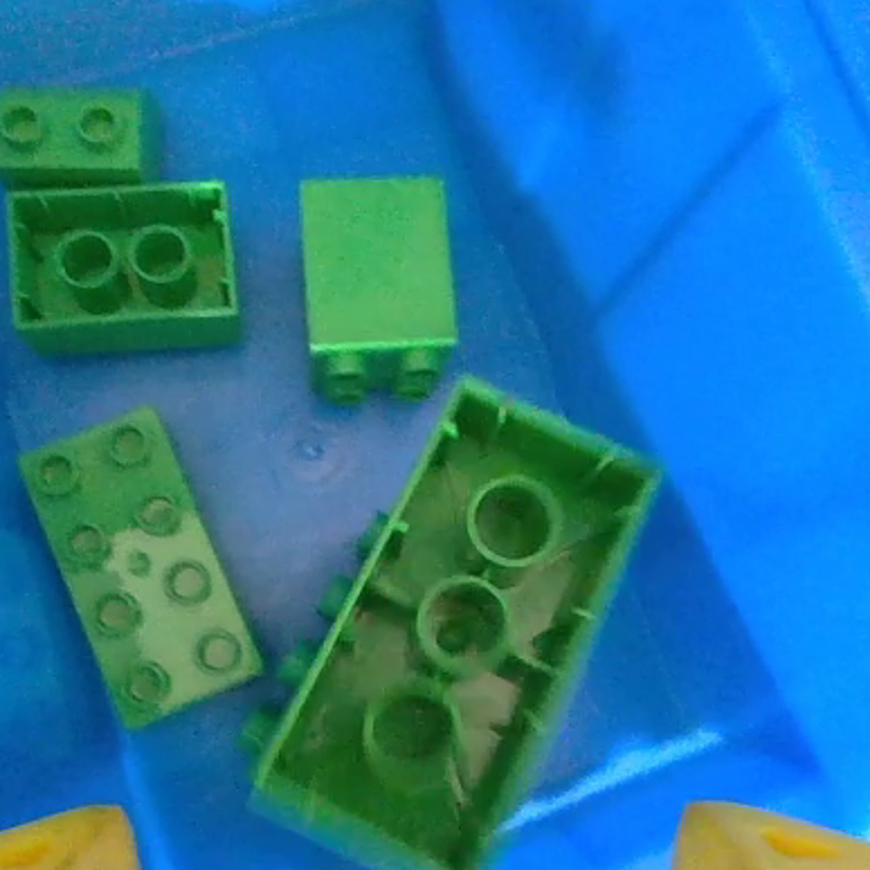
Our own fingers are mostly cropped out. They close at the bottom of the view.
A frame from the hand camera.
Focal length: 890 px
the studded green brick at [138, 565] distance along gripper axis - 9.3cm
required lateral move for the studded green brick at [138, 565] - Left
